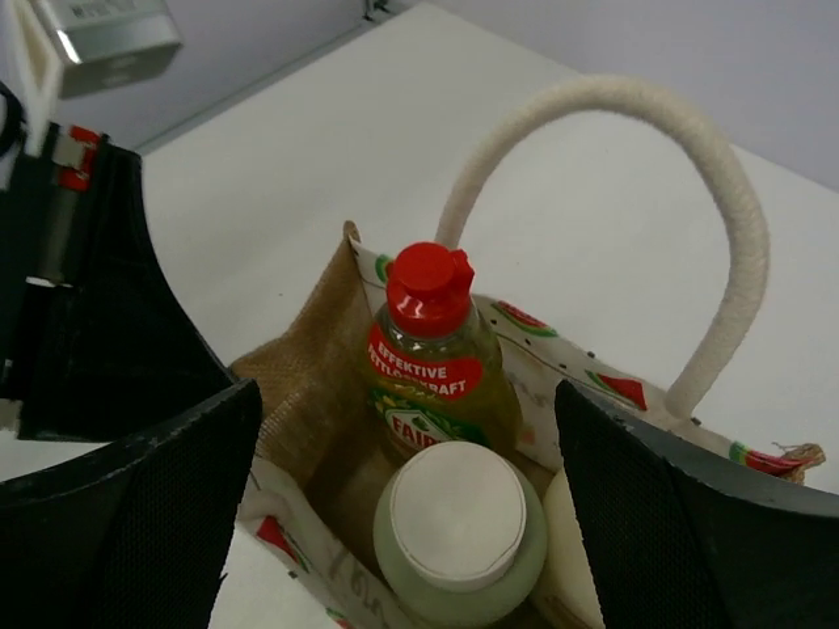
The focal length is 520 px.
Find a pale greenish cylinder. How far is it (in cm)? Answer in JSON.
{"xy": [459, 531], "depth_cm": 17.0}
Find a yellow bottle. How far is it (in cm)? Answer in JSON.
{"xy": [433, 380], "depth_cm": 19.2}
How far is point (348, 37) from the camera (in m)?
0.714
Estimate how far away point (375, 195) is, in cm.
48.0
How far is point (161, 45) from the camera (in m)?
0.172
